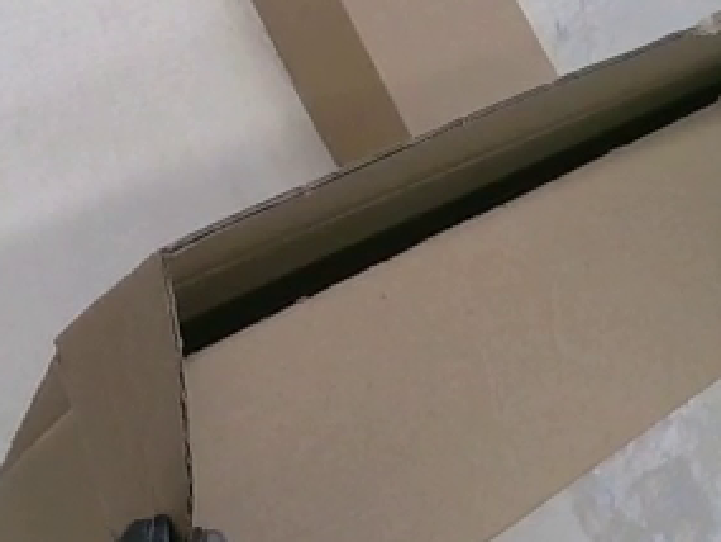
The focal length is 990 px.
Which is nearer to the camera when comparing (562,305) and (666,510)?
(562,305)

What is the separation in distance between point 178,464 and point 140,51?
329 mm

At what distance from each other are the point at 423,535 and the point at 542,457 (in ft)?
0.116

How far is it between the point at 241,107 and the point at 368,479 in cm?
28.5

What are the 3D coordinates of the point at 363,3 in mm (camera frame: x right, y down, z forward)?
(0, -111, 433)

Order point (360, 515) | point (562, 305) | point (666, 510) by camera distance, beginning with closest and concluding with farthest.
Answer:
point (360, 515) < point (562, 305) < point (666, 510)

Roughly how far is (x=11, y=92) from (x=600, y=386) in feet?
0.914

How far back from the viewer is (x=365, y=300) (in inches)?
7.99

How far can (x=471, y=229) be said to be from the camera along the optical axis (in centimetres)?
22.2

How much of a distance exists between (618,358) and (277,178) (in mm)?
234

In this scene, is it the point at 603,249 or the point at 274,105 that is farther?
the point at 274,105

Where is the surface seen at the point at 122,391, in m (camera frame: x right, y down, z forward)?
(-0.037, 0.019, 0.149)

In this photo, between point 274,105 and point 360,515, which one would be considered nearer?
point 360,515

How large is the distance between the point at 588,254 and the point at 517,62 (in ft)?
0.784

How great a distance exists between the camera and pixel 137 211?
40.1 centimetres

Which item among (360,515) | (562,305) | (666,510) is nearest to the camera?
(360,515)

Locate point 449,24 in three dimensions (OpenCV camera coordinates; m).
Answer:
(0.037, -0.106, 0.450)

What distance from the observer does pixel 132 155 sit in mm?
411

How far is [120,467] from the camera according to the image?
0.509 ft

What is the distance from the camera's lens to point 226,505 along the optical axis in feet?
0.573

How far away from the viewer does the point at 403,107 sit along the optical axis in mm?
417

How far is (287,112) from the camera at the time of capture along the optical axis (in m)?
0.457

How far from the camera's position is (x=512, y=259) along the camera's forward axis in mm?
225
